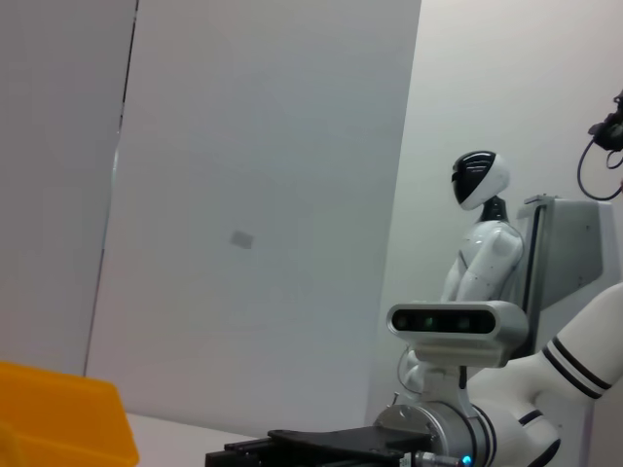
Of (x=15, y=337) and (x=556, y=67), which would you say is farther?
(x=556, y=67)

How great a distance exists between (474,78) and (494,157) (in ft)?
2.05

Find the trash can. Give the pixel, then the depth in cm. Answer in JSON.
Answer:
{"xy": [59, 417], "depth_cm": 52.3}

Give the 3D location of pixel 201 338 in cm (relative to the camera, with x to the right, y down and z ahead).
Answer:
(-14.5, 14.3, 82.8)

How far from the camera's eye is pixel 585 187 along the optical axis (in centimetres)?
253.4

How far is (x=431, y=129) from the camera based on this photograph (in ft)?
8.45

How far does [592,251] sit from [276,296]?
1485 mm

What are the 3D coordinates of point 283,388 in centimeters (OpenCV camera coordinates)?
(-2.9, 20.9, 81.1)

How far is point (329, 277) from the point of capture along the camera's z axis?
2.665 feet

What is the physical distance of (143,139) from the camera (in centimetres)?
84.6

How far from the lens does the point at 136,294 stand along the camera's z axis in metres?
0.84

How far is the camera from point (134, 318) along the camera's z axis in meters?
0.84

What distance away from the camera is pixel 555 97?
100.19 inches

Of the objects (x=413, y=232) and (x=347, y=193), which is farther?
(x=413, y=232)

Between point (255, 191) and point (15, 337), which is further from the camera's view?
point (255, 191)

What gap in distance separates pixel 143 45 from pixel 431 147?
1895mm

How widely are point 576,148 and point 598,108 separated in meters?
0.19

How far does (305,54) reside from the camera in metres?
0.82
